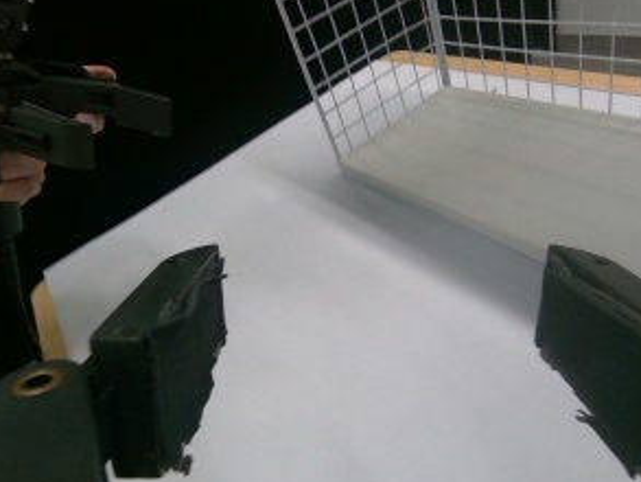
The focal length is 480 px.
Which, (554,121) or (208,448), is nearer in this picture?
(208,448)

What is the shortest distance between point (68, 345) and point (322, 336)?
0.246m

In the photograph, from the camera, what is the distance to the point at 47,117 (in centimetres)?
23.6

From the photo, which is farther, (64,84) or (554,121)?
(554,121)

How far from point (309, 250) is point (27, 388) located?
0.343 m

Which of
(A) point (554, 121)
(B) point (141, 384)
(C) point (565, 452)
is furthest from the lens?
(A) point (554, 121)

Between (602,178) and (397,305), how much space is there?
17.4 centimetres

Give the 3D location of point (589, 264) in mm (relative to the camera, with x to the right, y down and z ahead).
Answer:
(49, 4, 84)

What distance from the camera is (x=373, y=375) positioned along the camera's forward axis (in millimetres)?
292

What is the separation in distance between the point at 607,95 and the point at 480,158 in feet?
0.442

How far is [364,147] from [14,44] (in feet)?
0.964

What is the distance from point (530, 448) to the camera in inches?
8.96

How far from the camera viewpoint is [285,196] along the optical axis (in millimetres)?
479

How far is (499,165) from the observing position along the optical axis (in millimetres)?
383

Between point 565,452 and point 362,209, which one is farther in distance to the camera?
point 362,209

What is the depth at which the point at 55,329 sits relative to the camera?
1.505 feet

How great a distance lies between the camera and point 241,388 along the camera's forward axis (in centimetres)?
32.2

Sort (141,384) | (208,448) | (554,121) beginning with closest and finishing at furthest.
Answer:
1. (141,384)
2. (208,448)
3. (554,121)

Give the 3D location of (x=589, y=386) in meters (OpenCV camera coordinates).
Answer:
(0.046, 0.025, 0.078)

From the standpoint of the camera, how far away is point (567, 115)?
400mm

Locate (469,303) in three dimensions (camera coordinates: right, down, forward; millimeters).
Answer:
(97, 41, 305)

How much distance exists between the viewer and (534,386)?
249mm

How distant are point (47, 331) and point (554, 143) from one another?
488mm
